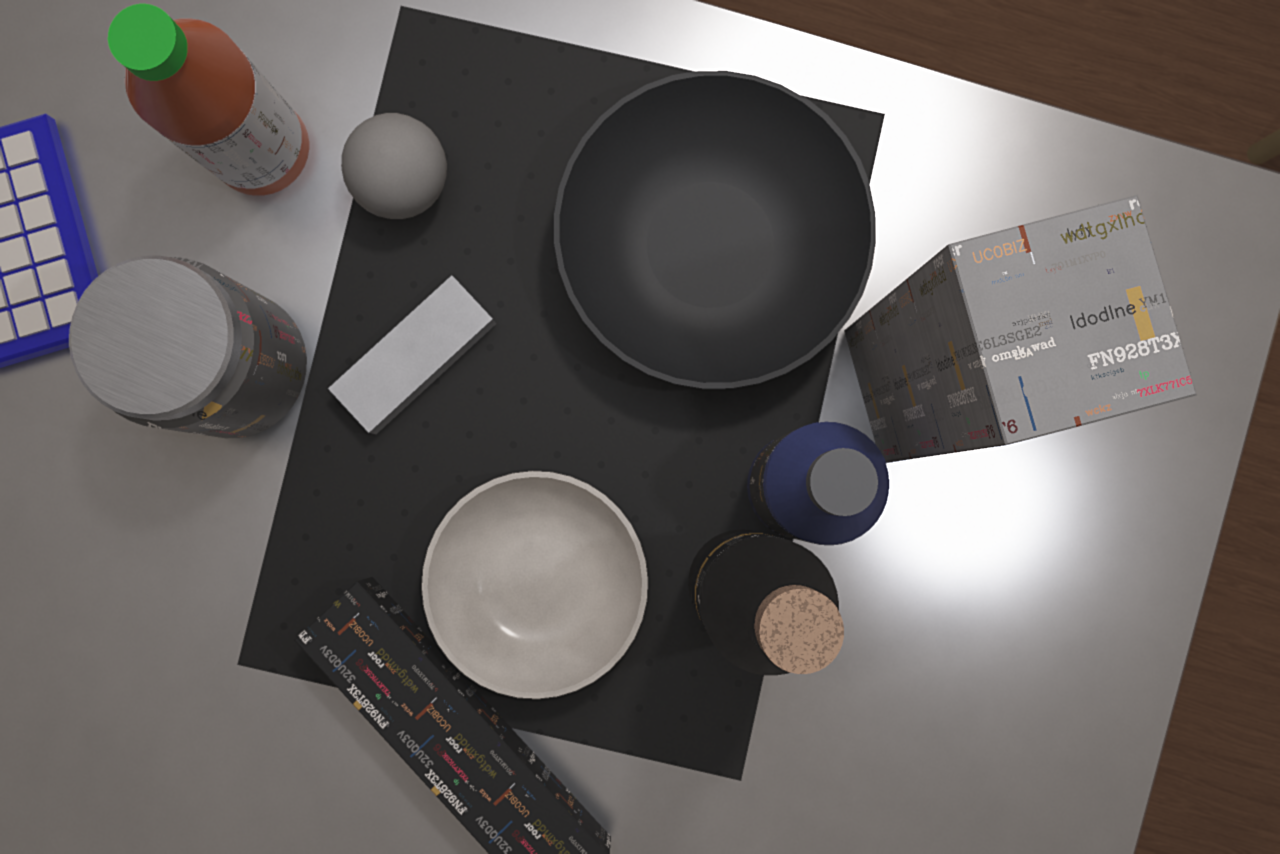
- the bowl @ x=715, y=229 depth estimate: 634mm
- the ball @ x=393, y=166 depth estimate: 584mm
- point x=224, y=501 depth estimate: 627mm
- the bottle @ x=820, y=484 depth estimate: 493mm
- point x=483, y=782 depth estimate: 582mm
